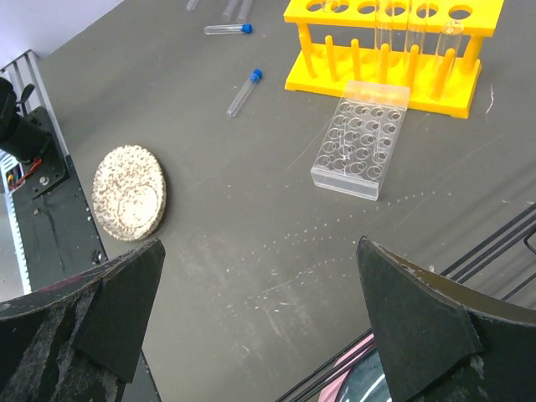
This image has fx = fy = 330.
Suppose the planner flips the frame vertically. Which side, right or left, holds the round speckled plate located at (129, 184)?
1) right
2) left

2

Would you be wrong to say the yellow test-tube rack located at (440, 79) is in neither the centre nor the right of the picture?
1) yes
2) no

1

